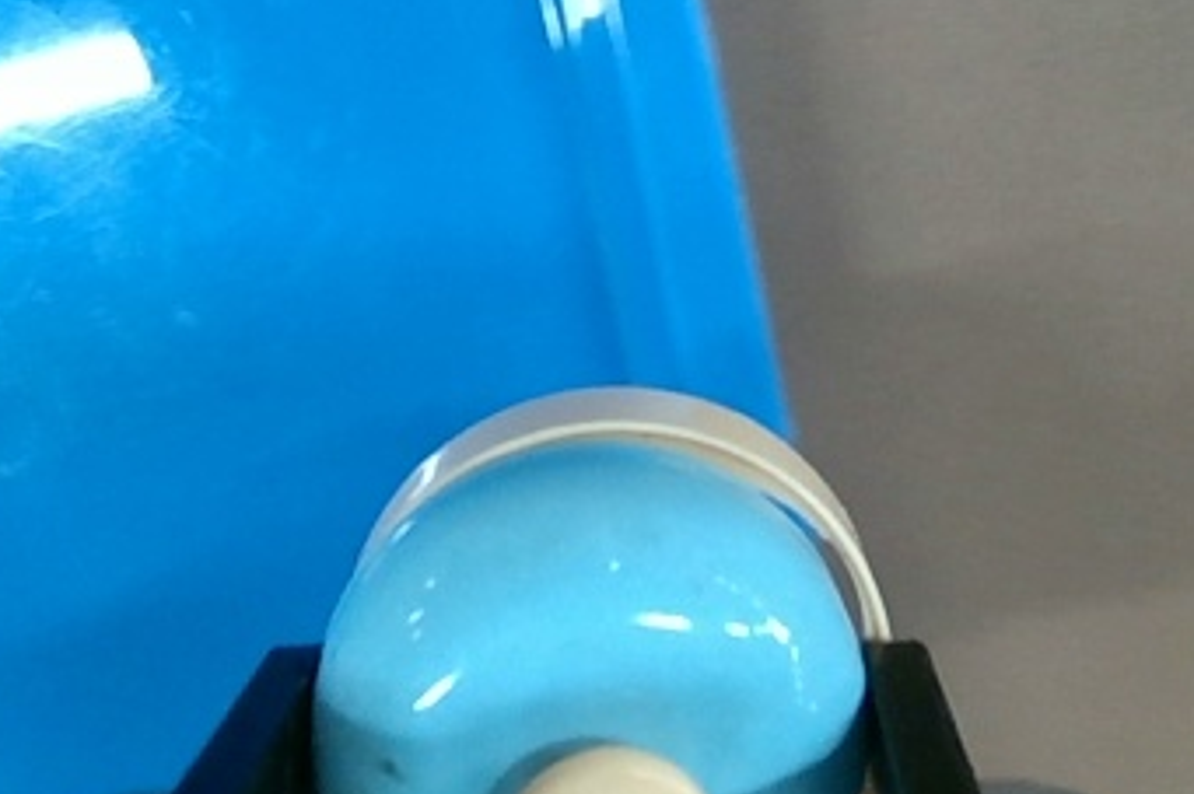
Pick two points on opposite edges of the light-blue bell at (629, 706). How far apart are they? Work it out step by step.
Actual size: about 5.3 cm
Edge pixels: (325, 660), (858, 741)
Size in pixels = sqrt((858 - 325)^2 + (741 - 660)^2) = 539 px
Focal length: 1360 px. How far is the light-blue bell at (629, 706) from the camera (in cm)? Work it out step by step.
Depth = focal length * actual size / size in pixels = 1360 * 5.3 / 539 = 13.4 cm
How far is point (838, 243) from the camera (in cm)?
23.3
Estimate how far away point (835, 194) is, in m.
0.232
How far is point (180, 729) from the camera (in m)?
0.242
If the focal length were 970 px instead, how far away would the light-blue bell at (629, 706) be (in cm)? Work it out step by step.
Depth = focal length * actual size / size in pixels = 970 * 5.3 / 539 = 9.5 cm
